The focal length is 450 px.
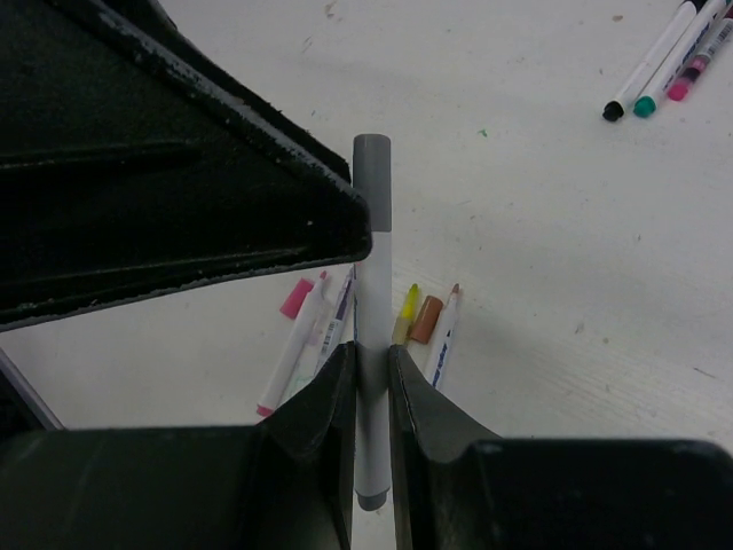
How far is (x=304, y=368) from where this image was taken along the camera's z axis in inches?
12.51

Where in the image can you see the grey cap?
(371,183)

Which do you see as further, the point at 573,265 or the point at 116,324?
the point at 116,324

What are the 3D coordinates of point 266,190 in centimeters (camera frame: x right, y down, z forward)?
(-1.9, -1.6, 7.8)

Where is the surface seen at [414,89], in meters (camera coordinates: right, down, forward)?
(0.031, -0.158, 0.369)

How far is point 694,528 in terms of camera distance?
0.03 meters

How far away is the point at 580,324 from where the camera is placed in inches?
10.30

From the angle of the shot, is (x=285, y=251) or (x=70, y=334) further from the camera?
(x=70, y=334)

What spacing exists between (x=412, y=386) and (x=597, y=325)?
0.642ft

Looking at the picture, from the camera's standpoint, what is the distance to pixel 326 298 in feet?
1.09

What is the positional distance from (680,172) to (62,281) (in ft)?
1.03

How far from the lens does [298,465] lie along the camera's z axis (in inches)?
1.73

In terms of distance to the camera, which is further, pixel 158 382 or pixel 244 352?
pixel 158 382

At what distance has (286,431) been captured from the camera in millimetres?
76

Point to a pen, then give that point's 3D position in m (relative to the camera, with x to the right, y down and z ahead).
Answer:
(370, 287), at (-0.002, 0.001, 0.139)

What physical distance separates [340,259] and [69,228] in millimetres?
46

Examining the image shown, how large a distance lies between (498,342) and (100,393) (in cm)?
33.7

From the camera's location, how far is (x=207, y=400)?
1.116ft

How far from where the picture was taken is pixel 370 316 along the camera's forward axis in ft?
0.46
